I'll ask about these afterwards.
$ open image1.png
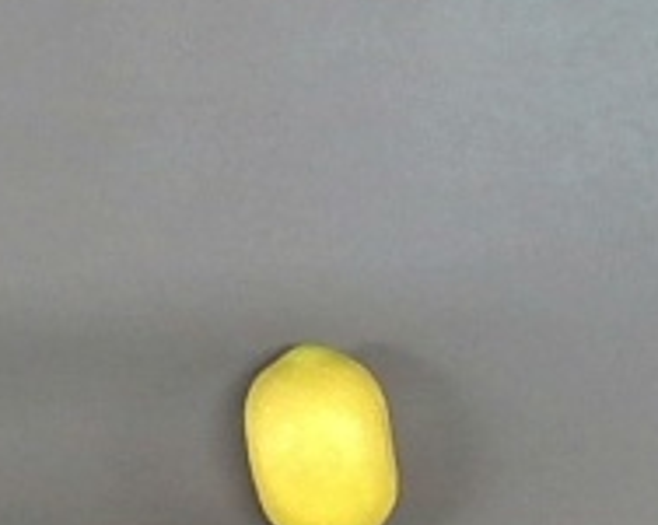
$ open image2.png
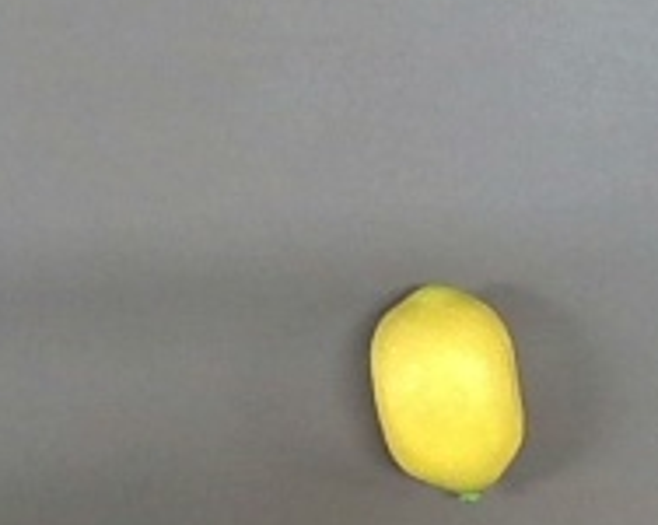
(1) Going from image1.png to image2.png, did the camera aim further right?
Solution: no
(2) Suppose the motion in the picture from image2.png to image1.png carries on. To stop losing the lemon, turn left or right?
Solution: left
